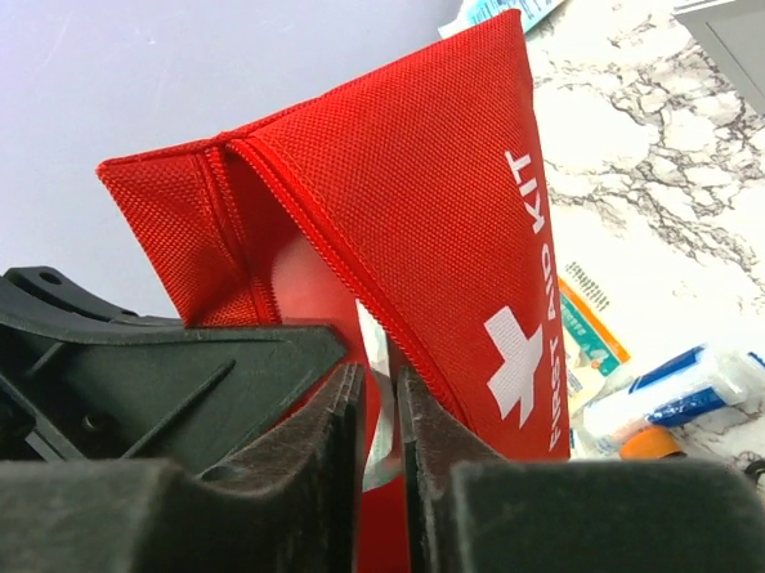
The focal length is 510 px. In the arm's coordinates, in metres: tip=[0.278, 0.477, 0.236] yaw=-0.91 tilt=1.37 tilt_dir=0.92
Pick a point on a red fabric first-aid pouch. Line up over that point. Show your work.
Red fabric first-aid pouch: at (390, 192)
Spot straight below the gripper: (699, 434)
Gap right in the picture ~ 0.036 m (measured in the arm's xy plane; from this camera angle, the point appears left of the landing spot)
Gap up in the picture ~ 0.035 m
Picture right, in the arm's axes = (cos(yaw), sin(yaw)) = (cos(-0.91), sin(-0.91)) = (0.614, -0.790)
Picture up, in the arm's axes = (-sin(yaw), cos(yaw)) = (0.790, 0.614)
Move = gap right * picture right + gap up * picture up = 0.036 * (0.614, -0.790) + 0.035 * (0.790, 0.614) = (0.050, -0.007) m
Target = tip + move = (0.278, 0.477) + (0.050, -0.007) = (0.328, 0.470) m
Distance to move = sqrt(0.050**2 + (-0.007)**2) = 0.050 m
Lined up before the move (within 0.02 m)? 0.050 >= 0.02, so no
